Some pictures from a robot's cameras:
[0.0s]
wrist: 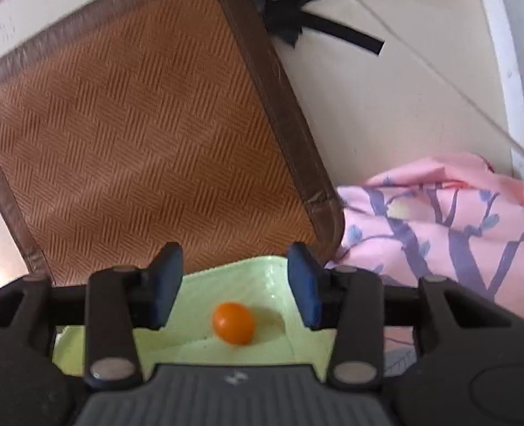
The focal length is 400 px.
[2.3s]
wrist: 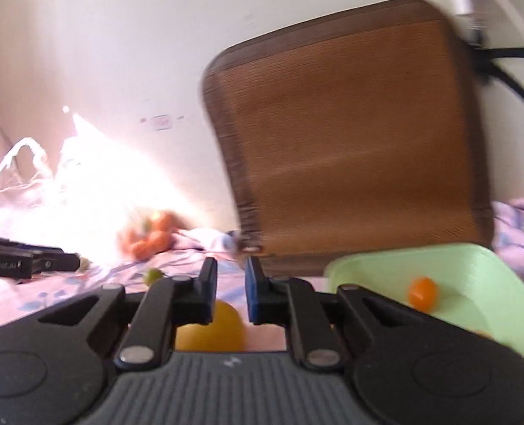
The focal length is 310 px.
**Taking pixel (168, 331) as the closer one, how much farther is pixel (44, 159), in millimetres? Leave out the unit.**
379

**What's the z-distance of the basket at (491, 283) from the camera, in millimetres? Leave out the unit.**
233

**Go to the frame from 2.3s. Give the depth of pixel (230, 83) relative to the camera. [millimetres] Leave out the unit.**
420

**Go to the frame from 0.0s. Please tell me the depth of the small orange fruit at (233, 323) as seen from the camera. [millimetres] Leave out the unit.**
297

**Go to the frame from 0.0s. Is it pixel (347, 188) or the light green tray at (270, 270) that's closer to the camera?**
light green tray at (270, 270)

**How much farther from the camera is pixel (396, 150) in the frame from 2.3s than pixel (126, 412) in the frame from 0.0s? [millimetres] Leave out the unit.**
328

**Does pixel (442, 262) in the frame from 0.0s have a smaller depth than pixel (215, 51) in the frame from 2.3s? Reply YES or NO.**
YES

